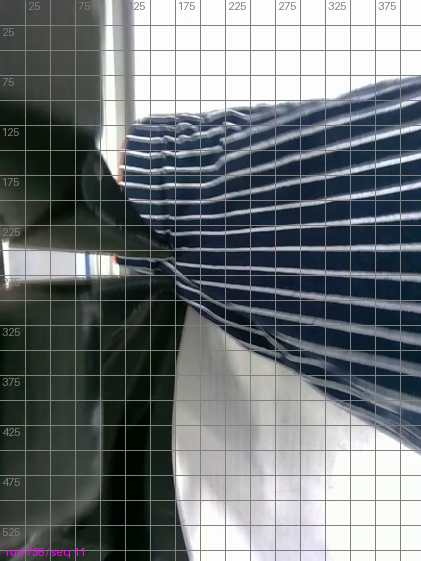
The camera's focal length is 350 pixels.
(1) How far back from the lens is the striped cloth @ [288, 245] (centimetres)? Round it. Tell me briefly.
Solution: About 12 cm from the camera.
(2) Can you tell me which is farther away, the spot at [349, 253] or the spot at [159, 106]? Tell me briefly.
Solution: Farther: the spot at [159, 106]
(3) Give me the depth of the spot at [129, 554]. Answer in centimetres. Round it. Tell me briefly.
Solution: Estimated at 12 cm.
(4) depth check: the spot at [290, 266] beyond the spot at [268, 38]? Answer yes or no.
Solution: No.
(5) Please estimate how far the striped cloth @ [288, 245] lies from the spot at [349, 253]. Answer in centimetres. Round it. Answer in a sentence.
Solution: I'd say 2 cm.
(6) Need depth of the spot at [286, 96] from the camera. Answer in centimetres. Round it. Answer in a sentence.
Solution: I'd estimate 13 cm.
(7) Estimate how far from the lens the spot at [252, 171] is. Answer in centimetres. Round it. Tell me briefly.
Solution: 12 cm.
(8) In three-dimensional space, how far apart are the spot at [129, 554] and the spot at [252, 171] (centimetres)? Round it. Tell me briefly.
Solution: 15 cm or so.
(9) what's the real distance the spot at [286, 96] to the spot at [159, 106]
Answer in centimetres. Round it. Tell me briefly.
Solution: Estimated: 10 cm.
